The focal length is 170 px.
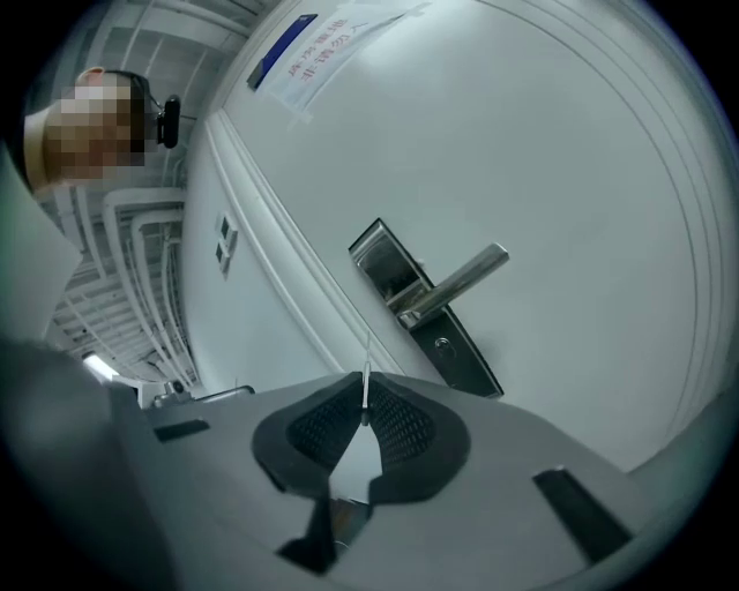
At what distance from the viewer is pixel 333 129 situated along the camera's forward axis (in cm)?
22.8

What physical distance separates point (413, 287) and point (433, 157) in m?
0.17

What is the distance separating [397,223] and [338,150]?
0.526ft

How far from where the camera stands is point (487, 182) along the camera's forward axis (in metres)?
0.17

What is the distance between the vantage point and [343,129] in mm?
221

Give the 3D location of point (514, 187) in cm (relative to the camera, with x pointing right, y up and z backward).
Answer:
(17.1, 12.3, -15.3)

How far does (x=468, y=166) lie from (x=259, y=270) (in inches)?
18.52

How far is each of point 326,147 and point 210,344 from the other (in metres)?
1.43

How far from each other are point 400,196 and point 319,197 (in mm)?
144

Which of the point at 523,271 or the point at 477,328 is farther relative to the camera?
the point at 477,328

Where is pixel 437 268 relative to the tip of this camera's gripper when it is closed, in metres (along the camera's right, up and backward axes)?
(0.096, 0.084, -0.116)

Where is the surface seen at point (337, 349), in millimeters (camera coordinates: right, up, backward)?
(-61, -110, -319)

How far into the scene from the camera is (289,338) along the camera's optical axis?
0.41 m

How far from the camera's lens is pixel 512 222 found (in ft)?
0.55

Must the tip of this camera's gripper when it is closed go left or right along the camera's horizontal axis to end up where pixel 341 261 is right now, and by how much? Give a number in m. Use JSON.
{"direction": "left", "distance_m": 0.041}

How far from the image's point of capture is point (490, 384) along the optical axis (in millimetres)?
214

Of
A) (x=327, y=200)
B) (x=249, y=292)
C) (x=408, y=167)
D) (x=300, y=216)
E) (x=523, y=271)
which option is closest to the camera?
(x=523, y=271)

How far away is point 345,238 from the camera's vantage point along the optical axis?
27.3 cm

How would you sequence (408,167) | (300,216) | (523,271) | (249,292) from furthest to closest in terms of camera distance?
(249,292), (300,216), (408,167), (523,271)

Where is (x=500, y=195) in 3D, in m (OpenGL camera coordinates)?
(0.156, 0.114, -0.164)

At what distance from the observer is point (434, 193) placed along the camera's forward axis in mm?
198

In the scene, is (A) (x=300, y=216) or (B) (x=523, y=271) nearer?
(B) (x=523, y=271)

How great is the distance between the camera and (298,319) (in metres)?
0.33

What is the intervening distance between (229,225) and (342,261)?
413mm

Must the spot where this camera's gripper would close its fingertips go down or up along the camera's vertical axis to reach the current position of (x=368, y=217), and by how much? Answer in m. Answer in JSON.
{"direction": "up", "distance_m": 0.162}

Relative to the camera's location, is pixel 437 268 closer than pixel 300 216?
Yes

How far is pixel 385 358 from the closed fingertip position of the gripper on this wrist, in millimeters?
204
